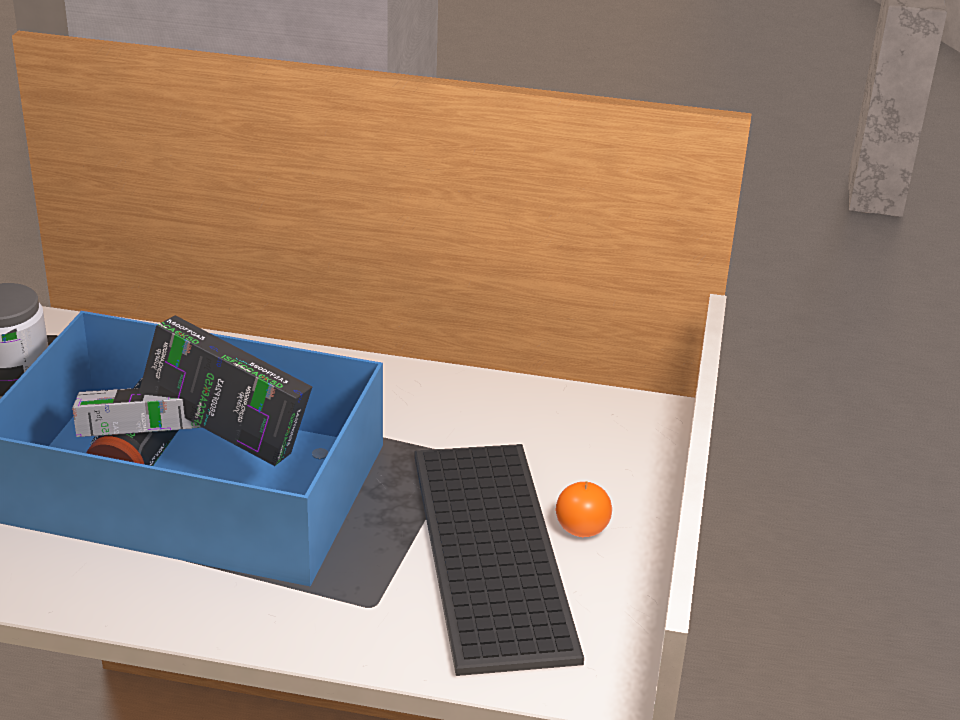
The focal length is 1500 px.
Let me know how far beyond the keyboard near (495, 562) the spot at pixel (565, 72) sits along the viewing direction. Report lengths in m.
The additional distance from the camera to the spot at pixel (565, 72), beyond the keyboard near (495, 562), is 3.37 meters.
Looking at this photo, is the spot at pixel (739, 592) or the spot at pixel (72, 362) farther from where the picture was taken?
Comparing the spot at pixel (72, 362) and the spot at pixel (739, 592), the more distant object is the spot at pixel (739, 592).
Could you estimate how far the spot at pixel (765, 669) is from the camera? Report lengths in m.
From the lens, the spot at pixel (765, 669) is about 2.71 meters away.
